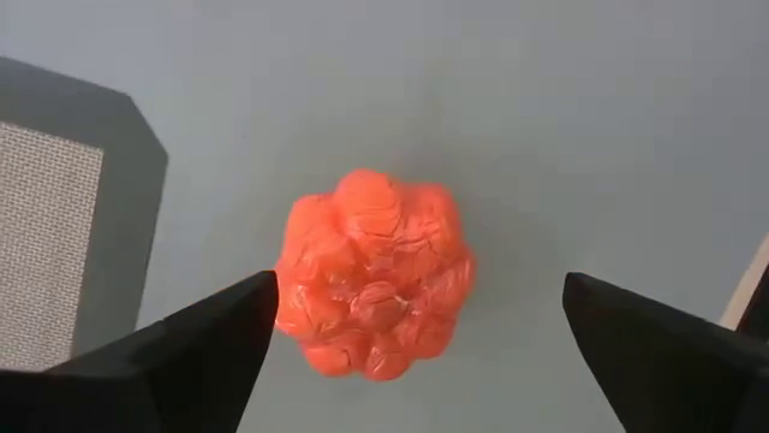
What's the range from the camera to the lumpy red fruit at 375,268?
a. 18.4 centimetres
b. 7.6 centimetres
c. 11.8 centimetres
c

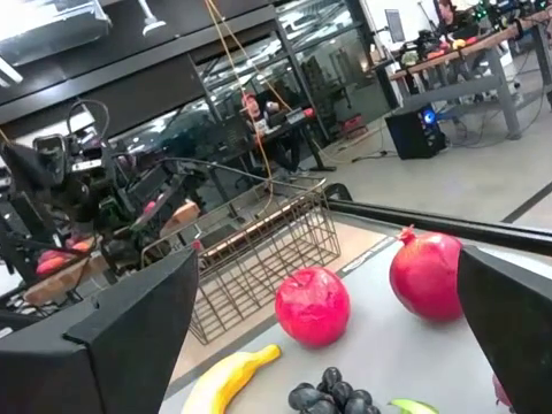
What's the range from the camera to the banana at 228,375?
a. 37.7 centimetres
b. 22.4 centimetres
a

